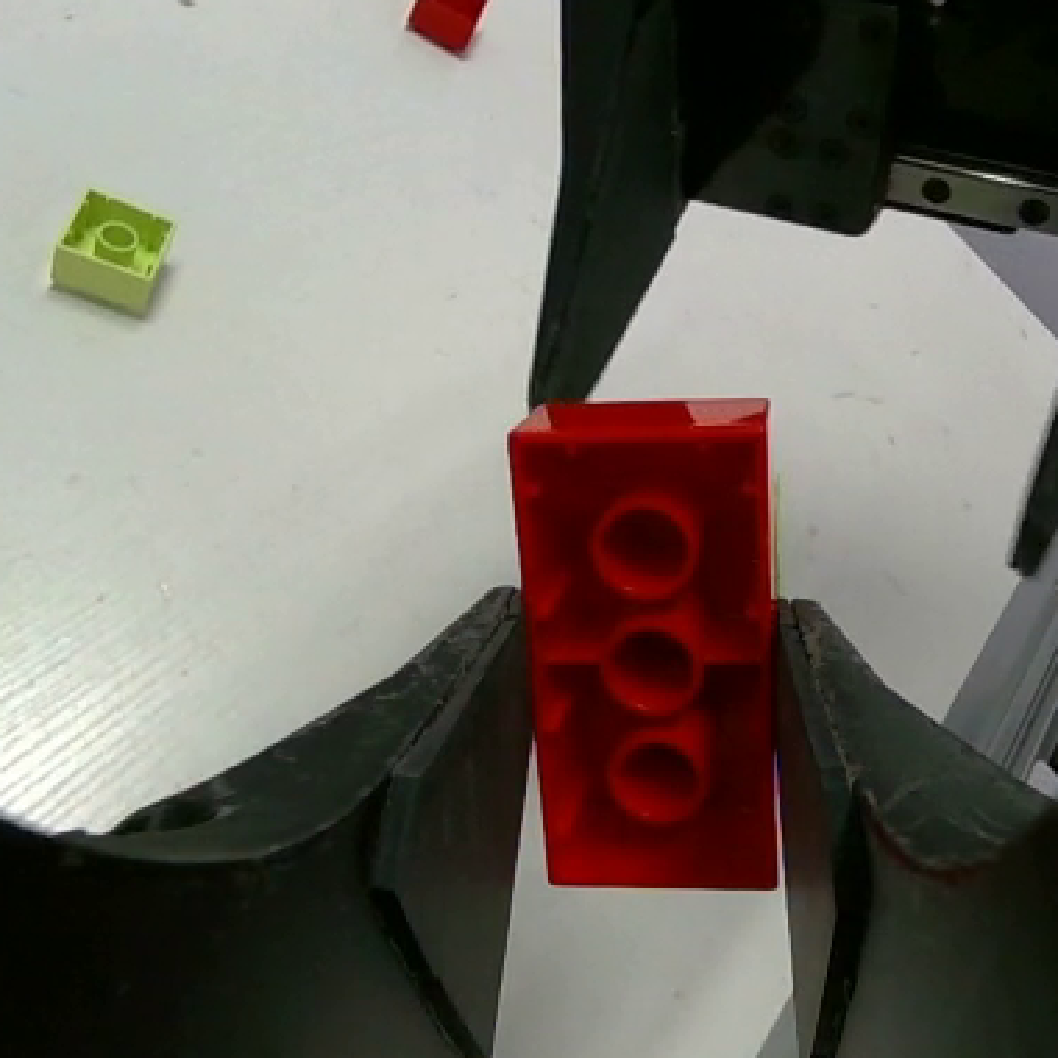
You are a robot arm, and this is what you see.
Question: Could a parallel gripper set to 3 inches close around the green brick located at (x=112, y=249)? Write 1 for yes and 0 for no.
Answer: 1

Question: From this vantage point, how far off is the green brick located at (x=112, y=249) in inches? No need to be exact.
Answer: 15 inches

